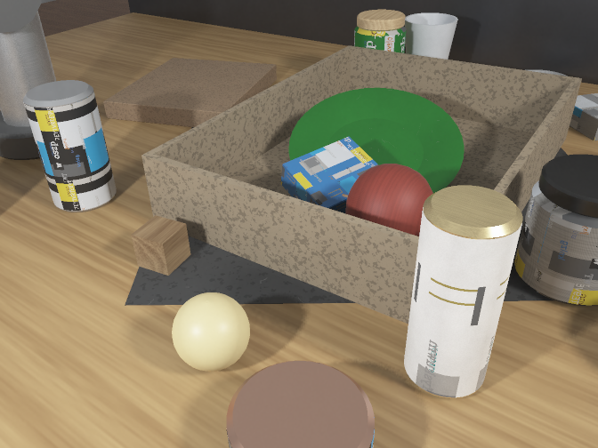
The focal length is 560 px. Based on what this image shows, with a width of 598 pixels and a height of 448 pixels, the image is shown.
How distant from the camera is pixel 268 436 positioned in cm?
30.5

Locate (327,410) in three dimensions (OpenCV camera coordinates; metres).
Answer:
(0.016, 0.107, 0.319)

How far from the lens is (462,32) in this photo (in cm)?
92.0

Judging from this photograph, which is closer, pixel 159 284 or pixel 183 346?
pixel 183 346

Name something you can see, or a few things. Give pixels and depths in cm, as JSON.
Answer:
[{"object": "box", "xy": [189, 91], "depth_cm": 79.2}, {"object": "block", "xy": [161, 244], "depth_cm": 46.2}, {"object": "can", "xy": [71, 144], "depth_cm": 52.6}]

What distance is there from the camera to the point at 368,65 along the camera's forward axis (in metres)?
0.779

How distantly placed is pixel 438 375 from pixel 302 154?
31.8 cm

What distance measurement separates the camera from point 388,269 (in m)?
0.412

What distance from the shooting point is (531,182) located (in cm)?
55.4

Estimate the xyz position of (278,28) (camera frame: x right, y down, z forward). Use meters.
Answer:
(-0.043, -0.396, 1.123)

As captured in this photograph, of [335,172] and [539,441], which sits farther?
[335,172]

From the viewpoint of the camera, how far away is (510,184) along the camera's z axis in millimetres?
454

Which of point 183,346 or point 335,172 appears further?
point 335,172

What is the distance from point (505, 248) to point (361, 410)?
0.120 m

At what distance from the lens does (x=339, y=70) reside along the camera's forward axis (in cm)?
77.1

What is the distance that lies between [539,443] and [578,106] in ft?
1.644

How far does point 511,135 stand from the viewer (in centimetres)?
69.7

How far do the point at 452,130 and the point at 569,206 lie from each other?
229mm
